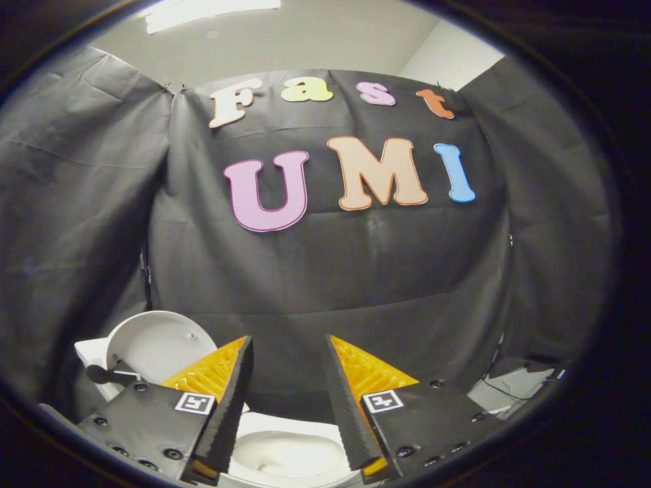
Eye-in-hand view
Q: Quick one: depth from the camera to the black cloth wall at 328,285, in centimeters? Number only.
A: 69.8
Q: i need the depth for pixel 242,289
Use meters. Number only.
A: 0.679
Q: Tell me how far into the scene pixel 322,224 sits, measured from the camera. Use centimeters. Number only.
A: 71.3
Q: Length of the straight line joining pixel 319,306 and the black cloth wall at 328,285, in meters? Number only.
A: 0.086
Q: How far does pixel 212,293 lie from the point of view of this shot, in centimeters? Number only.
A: 66.5
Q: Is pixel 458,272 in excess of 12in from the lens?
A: Yes
